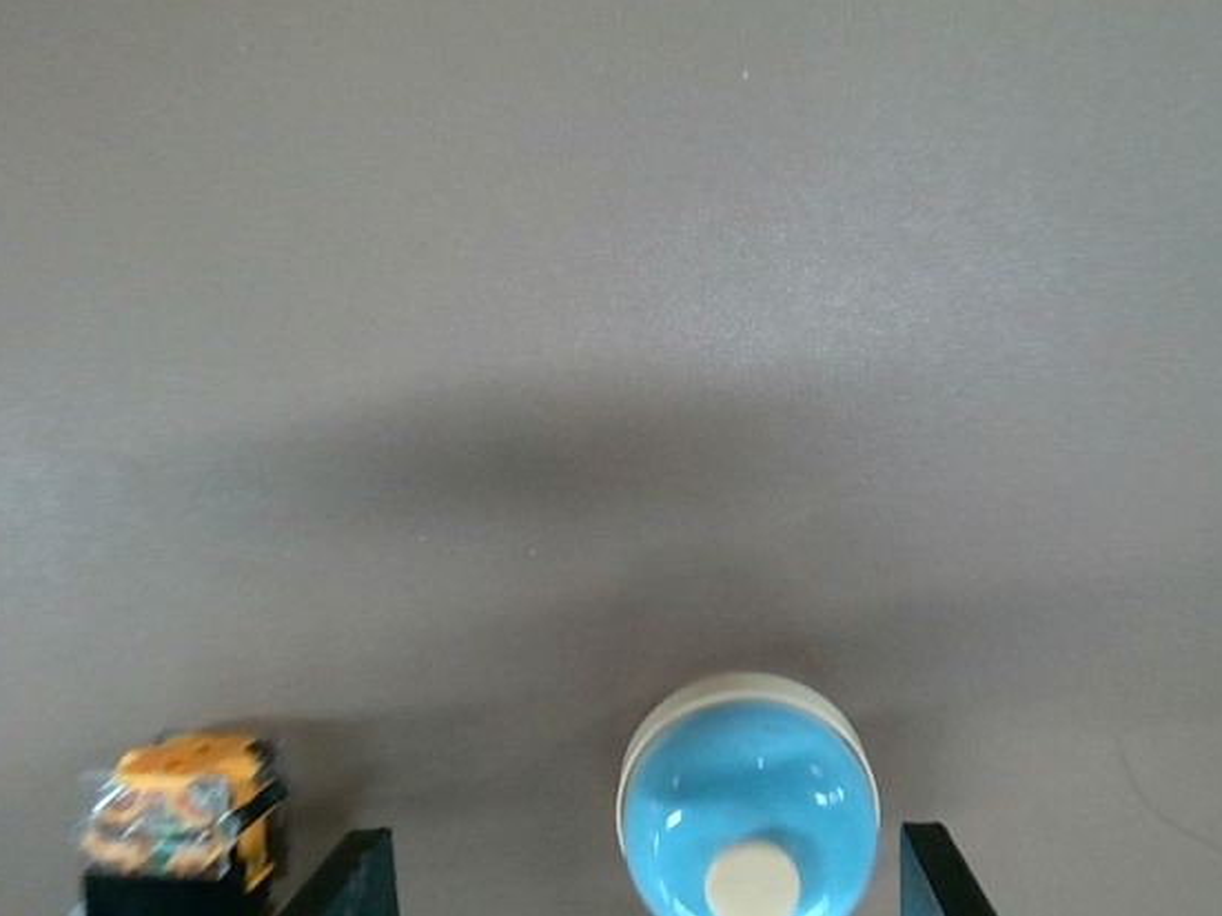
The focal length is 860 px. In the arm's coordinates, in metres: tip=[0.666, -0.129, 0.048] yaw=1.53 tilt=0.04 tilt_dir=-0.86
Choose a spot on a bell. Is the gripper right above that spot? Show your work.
Bell: at (750, 815)
Where the gripper would land: (656, 783)
Offset right in the picture ~ 0.020 m
Offset up in the picture ~ -0.004 m
Picture right, in the arm's axes = (cos(yaw), sin(yaw)) = (cos(1.53), sin(1.53)) = (0.041, 0.999)
Picture up, in the arm's axes = (-sin(yaw), cos(yaw)) = (-0.999, 0.041)
Move = offset right * picture right + offset up * picture up = 0.020 * (0.041, 0.999) + (-0.004) * (-0.999, 0.041) = (0.005, 0.020) m
New position = tip + move = (0.666, -0.129) + (0.005, 0.020) = (0.671, -0.109) m
Length of the move = sqrt(0.005**2 + 0.020**2) = 0.021 m
Lined up (within 0.02 m)? 0.021 >= 0.02, so no
